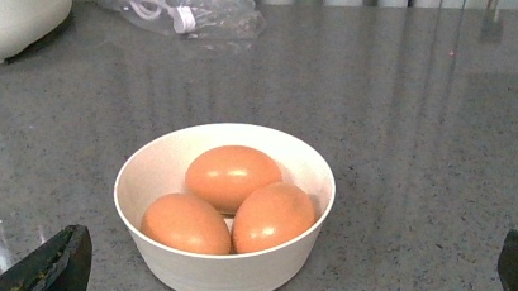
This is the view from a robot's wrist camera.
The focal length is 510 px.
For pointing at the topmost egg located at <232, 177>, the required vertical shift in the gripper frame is down.
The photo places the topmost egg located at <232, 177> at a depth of 29 cm.
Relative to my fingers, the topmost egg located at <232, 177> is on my left.
